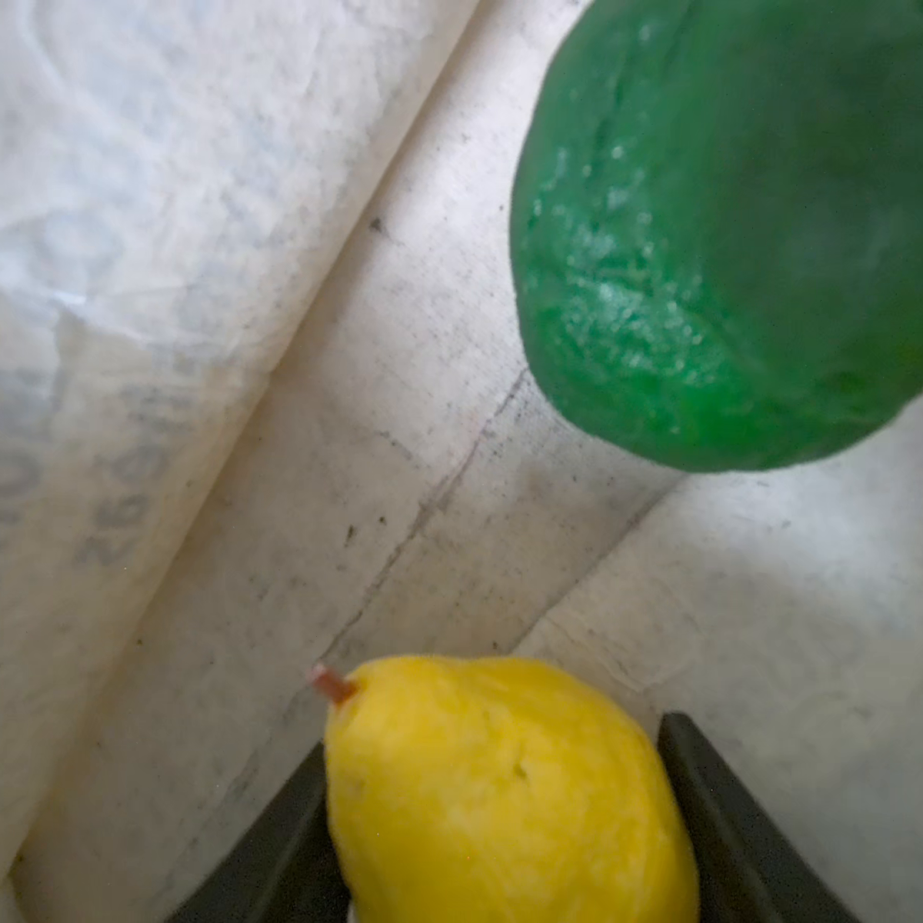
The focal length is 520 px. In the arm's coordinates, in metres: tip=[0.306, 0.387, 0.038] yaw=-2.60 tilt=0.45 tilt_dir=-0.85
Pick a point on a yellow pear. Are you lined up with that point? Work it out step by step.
Yellow pear: pixel (478, 816)
Going straight down, the gripper lands at: (508, 743)
Error right in the image: about -0.001 m
Error up in the image: about 0.010 m (measured parallel to the ground, though from here the point appears below the landing spot)
Image right, in the arm's axes = (cos(yaw), sin(yaw)) = (cos(-2.60), sin(-2.60)) = (-0.857, -0.516)
Image up, in the arm's axes = (-sin(yaw), cos(yaw)) = (0.516, -0.857)
Move = error right * image right + error up * image up = -0.001 * (-0.857, -0.516) + 0.010 * (0.516, -0.857) = (0.006, -0.008) m
New position = tip + move = (0.306, 0.387) + (0.006, -0.008) = (0.312, 0.379) m
Length of the move = sqrt(0.006^2 + (-0.008)^2) = 0.010 m
Lined up (within 0.02 m)? 0.010 < 0.02, so yes
